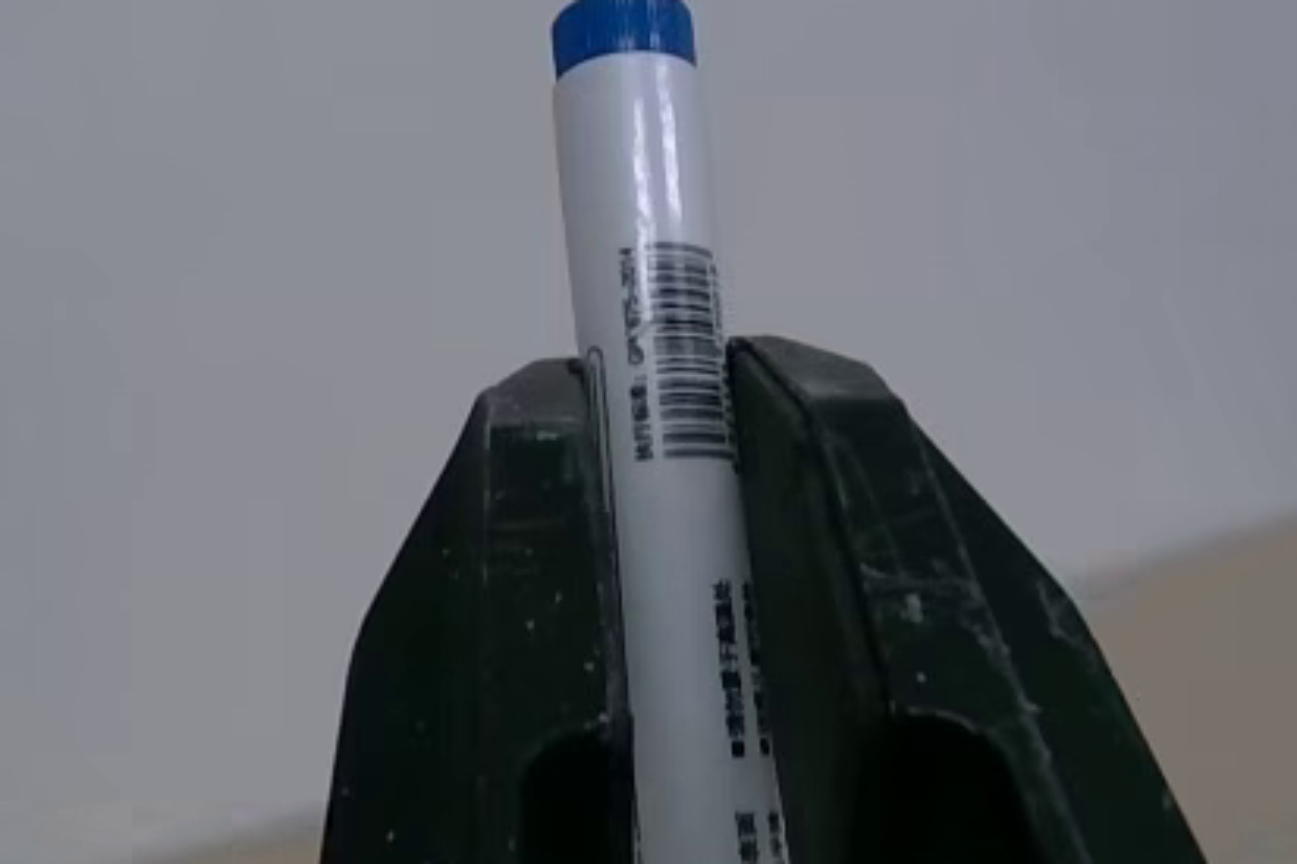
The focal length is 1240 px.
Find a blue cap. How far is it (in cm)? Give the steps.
Location: (613, 20)
Opposite edges: (554, 36), (691, 20)
Apparent size = √((691 − 554)² + (36 − 20)²) = 138 px
True size ≈ 1.2 cm
Depth = focal length × true size ÷ apparent size = 1240 × 1.2 ÷ 138 = 10.8 cm
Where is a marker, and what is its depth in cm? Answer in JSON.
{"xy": [629, 83], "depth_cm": 10.2}
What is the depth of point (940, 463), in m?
0.07
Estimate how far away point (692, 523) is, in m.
0.09
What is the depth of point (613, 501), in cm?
9.2
